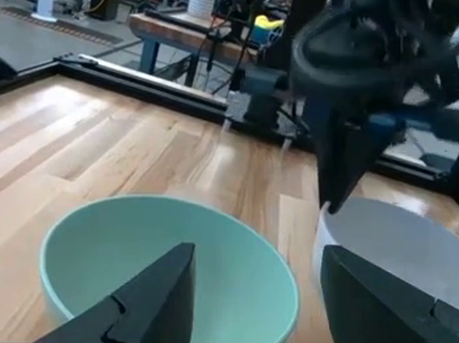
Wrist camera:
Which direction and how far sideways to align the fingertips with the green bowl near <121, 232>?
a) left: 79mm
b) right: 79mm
a
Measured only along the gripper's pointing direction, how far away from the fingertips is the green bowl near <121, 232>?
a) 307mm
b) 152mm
b
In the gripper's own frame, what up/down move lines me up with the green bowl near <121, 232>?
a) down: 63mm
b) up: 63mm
a
